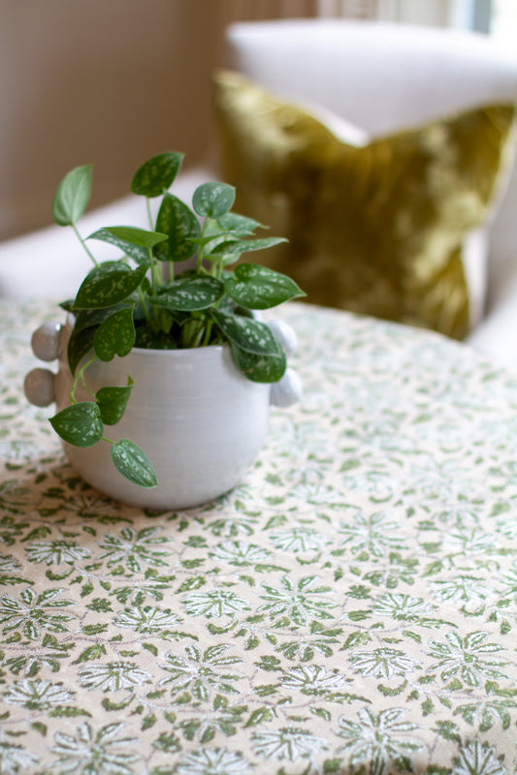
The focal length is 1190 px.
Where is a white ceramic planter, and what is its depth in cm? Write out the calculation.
Pixel: (169, 418)
Edges: (25, 391), (264, 438)
Size in pixels = sqrt((264 - 25)^2 + (438 - 391)^2) = 244 px
True size ≈ 18.3 cm
Distance from the camera = focal length * true size / size in pixels = 1190 * 18.3 / 244 = 89.2 cm
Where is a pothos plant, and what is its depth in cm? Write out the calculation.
Pixel: (164, 297)
Edges: (91, 446), (213, 184)
Size in pixels = sqrt((213 - 91)^2 + (446 - 184)^2) = 289 px
True size ≈ 21.2 cm
Distance from the camera = focal length * true size / size in pixels = 1190 * 21.2 / 289 = 87.3 cm
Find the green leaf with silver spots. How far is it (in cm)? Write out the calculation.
Pixel: (260, 287)
Edges: (224, 282), (304, 294)
Size in pixels = sqrt((304 - 224)^2 + (294 - 282)^2) = 81 px
True size ≈ 5.8 cm
Distance from the camera = focal length * true size / size in pixels = 1190 * 5.8 / 81 = 85.2 cm
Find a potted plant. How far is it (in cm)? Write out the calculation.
Pixel: (165, 347)
Edges: (156, 507), (177, 155)
Size in pixels = sqrt((177 - 156)^2 + (507 - 155)^2) = 353 px
True size ≈ 26.1 cm
Distance from the camera = focal length * true size / size in pixels = 1190 * 26.1 / 353 = 88.0 cm
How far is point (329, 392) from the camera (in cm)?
115.4
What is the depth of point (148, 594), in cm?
84.7
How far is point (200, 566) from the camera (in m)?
0.88
